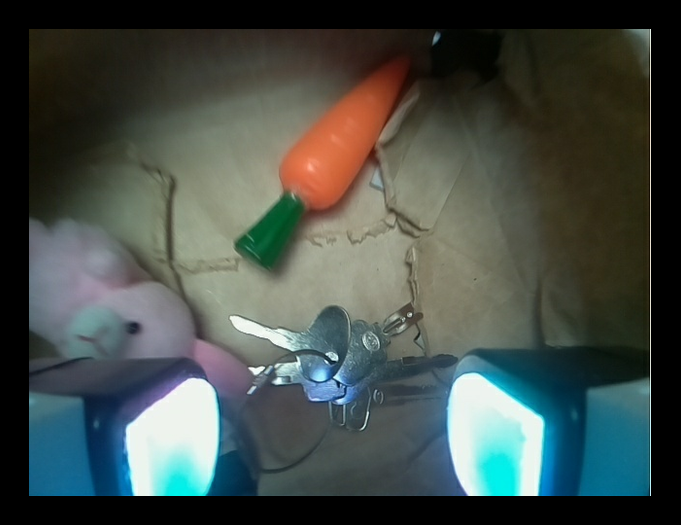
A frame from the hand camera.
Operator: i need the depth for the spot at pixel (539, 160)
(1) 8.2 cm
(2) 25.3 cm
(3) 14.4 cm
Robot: (3) 14.4 cm
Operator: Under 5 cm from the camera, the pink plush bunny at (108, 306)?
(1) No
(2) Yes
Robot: (1) No
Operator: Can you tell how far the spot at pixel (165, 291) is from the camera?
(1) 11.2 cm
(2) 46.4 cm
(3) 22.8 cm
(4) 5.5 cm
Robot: (1) 11.2 cm
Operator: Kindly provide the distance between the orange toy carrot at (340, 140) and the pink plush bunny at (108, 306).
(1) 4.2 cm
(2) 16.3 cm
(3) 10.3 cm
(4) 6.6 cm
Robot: (3) 10.3 cm
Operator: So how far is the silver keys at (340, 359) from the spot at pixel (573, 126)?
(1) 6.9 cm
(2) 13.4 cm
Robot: (2) 13.4 cm
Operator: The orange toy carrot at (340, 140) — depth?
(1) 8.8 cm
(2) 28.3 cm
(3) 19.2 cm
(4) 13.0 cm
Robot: (4) 13.0 cm
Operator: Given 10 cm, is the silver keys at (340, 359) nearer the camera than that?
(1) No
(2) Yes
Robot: (1) No
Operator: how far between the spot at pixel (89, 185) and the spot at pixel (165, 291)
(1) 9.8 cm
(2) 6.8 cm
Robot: (2) 6.8 cm
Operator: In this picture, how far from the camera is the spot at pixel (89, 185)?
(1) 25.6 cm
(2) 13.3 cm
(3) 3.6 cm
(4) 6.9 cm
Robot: (2) 13.3 cm
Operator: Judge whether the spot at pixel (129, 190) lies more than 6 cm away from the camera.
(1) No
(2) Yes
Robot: (2) Yes
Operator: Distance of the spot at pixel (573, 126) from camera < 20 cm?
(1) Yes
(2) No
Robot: (1) Yes
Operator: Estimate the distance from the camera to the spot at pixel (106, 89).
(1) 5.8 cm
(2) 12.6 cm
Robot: (2) 12.6 cm
